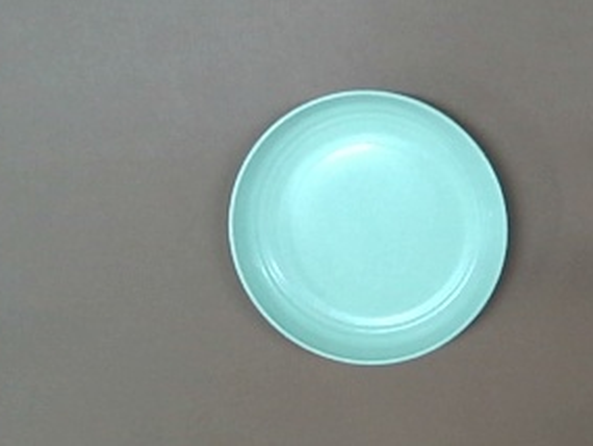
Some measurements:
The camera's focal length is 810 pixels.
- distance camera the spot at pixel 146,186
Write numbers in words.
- six hundred thirty-one millimetres
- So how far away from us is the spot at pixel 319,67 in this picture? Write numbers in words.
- five hundred eighty-eight millimetres
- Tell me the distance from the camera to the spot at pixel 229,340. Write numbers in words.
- six hundred forty-two millimetres
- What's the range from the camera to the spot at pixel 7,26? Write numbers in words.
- six hundred thirty millimetres
